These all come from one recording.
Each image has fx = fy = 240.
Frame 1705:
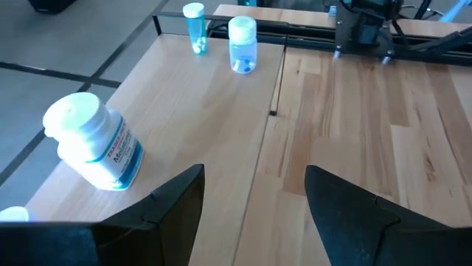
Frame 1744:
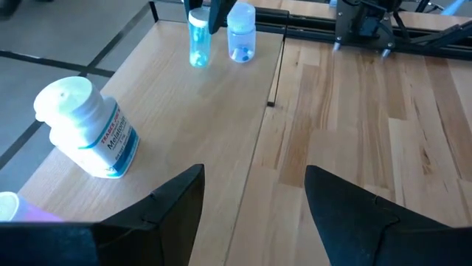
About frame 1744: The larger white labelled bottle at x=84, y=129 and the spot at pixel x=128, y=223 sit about 14 centimetres from each other.
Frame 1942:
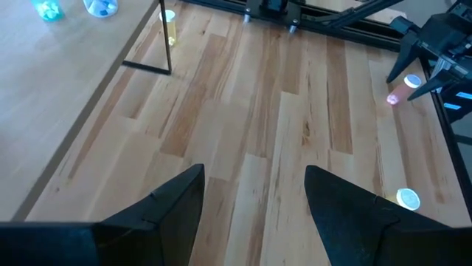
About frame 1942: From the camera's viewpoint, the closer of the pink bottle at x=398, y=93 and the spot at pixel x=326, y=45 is the pink bottle at x=398, y=93.
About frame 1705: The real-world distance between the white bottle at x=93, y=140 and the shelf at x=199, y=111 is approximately 12 centimetres.
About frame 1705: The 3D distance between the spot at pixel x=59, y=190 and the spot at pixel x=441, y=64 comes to 72 centimetres.
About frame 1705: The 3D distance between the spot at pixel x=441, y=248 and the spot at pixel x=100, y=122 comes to 19 centimetres.
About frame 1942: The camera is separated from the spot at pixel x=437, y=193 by 38 centimetres.
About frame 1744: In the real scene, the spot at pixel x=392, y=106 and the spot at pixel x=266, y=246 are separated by 35 centimetres, point to point.
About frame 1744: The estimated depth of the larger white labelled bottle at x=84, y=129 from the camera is 17 centimetres.
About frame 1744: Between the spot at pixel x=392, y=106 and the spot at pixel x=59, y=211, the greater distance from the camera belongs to the spot at pixel x=392, y=106.
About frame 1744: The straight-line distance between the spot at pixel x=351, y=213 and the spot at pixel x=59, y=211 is 23 centimetres.
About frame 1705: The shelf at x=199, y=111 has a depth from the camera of 28 centimetres.
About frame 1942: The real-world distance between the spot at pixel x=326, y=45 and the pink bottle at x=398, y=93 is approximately 18 centimetres.
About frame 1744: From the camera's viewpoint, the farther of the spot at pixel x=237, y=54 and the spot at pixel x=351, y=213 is the spot at pixel x=237, y=54.
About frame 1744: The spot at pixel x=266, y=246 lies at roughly 32 centimetres from the camera.
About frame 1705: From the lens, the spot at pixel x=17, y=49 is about 215 centimetres away.
